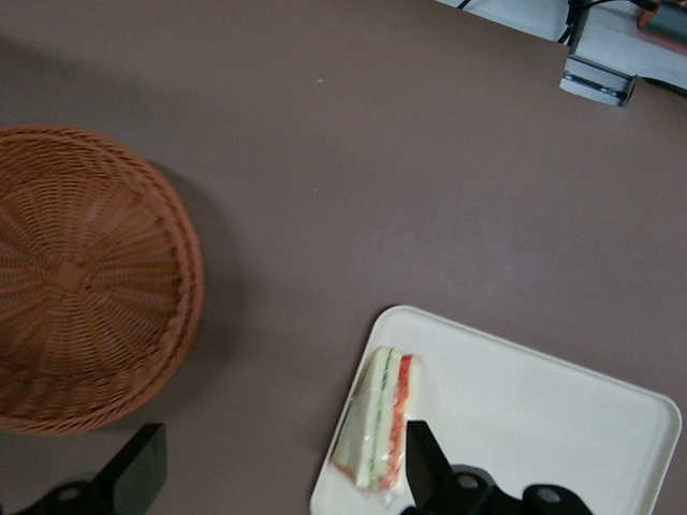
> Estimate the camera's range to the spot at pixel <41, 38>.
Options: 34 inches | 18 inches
18 inches
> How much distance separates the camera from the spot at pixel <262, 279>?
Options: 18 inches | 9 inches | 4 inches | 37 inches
18 inches
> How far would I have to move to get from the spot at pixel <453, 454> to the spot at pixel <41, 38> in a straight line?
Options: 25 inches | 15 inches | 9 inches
25 inches
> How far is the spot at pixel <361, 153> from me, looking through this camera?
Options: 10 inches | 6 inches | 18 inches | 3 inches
18 inches
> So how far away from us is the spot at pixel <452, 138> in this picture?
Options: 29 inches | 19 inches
19 inches
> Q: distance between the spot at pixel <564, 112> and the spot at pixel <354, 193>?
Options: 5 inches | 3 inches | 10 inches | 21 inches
10 inches
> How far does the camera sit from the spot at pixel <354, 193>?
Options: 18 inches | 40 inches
18 inches
